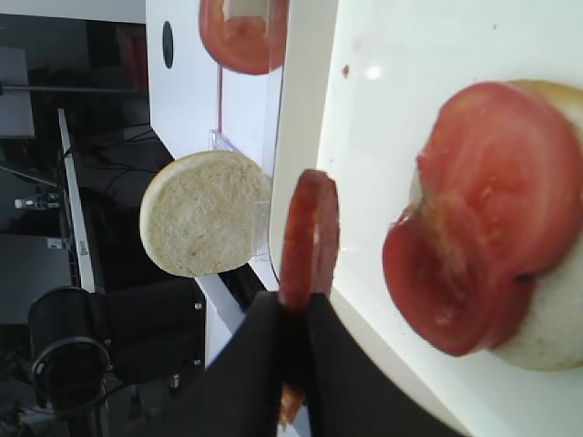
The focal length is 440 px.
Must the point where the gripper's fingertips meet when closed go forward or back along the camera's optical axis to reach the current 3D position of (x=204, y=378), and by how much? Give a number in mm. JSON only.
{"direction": "back", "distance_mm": 41}

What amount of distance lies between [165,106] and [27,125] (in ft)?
4.920

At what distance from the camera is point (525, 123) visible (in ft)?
0.392

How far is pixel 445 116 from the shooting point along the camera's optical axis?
0.478 ft

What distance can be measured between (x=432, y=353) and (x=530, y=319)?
0.225 ft

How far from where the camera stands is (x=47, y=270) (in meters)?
0.968

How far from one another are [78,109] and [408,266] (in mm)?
2519

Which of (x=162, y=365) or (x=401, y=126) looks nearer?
(x=401, y=126)

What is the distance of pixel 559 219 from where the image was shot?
11.4cm

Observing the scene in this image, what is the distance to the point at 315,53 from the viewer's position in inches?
9.36

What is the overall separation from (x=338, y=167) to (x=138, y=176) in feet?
5.100

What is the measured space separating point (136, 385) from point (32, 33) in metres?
2.235

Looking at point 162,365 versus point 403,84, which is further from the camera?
point 162,365

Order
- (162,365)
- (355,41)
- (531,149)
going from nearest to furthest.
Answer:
1. (531,149)
2. (355,41)
3. (162,365)

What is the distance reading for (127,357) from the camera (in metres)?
0.417

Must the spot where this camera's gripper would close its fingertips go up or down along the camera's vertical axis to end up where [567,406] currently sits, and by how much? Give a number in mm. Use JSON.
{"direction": "down", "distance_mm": 30}

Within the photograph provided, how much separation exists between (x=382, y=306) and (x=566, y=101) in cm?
13.3

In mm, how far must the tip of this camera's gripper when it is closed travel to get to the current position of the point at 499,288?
62

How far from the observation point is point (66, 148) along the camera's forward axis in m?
1.187

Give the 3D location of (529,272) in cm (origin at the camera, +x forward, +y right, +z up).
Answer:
(12.4, 6.5, -1.9)

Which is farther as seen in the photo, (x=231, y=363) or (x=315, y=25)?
(x=315, y=25)

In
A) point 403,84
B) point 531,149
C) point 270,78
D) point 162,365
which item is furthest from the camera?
point 162,365

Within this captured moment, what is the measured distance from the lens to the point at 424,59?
0.180 m

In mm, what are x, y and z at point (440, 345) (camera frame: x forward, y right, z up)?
(153, 50, -48)

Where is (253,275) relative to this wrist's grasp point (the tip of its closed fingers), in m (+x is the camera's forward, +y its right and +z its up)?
(0.314, -0.039, -0.036)

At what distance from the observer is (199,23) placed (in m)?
0.241

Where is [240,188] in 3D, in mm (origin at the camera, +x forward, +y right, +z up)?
(299, -36, 11)
